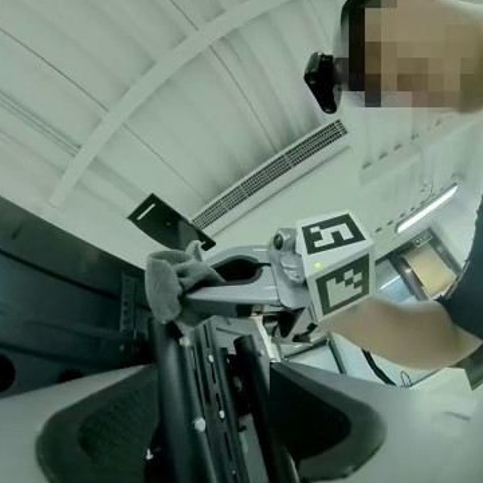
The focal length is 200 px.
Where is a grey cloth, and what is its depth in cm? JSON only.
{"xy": [172, 273], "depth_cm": 19.5}
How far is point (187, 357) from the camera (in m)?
0.224
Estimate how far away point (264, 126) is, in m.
1.325
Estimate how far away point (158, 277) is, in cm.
19.0
